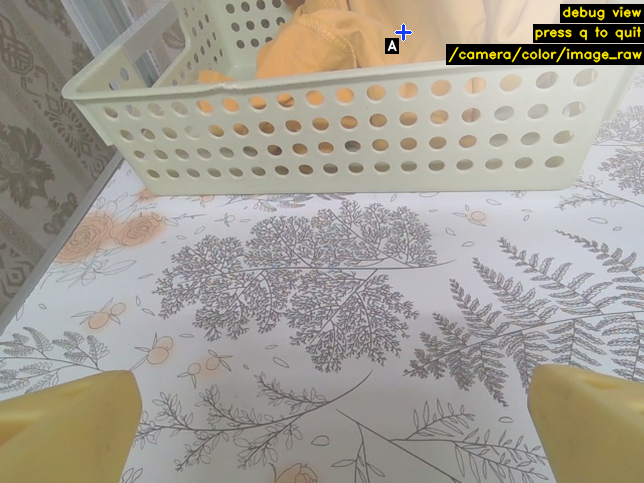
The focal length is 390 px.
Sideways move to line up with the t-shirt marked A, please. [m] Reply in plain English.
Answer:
Close to 0.051 meters right.
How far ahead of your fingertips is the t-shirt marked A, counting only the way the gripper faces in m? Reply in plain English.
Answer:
I'd say 0.235 meters.
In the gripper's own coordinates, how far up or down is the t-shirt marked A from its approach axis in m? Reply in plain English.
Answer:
That's 0.085 meters up, gripper frame.
